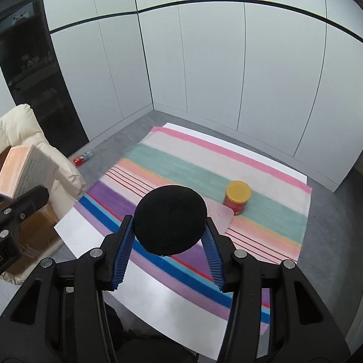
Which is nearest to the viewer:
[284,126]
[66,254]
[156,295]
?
[156,295]

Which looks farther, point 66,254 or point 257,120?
point 257,120

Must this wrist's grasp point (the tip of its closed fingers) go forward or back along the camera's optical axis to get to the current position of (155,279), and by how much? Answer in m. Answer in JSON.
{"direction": "forward", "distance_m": 0.168}

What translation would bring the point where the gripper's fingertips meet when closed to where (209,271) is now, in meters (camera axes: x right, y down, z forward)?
(0.069, 0.147, 0.175)

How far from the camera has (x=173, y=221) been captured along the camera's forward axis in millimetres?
107

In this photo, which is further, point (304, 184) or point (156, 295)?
point (304, 184)

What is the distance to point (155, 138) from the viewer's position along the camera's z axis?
577 millimetres

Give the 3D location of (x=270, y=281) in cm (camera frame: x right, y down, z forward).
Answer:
(4.2, 4.6, 6.2)

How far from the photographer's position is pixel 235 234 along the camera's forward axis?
354 mm

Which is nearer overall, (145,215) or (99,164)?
(145,215)

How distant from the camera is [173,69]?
1.153m

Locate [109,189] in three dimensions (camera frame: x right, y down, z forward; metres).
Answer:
(-0.196, 0.024, 0.442)

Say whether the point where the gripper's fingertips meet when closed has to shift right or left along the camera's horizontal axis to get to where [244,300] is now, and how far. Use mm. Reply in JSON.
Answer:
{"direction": "right", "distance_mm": 34}

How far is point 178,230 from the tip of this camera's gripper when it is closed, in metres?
0.026

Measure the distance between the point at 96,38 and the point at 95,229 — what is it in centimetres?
125.7

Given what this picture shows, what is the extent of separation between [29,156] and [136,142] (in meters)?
1.253

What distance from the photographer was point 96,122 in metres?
1.197

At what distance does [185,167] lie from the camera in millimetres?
485

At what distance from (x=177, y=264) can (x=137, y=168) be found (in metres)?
0.294

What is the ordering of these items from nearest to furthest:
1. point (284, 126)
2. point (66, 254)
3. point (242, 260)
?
1. point (242, 260)
2. point (66, 254)
3. point (284, 126)

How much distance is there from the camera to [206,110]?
1254 millimetres

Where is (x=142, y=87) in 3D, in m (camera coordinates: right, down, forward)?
(-0.341, -0.863, 1.380)

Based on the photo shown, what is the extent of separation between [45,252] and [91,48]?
4.118 feet

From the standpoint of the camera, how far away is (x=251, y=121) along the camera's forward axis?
107.5cm

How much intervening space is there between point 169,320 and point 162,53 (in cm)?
153.4

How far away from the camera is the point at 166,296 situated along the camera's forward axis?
0.901ft

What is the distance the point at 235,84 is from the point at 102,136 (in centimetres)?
112.7
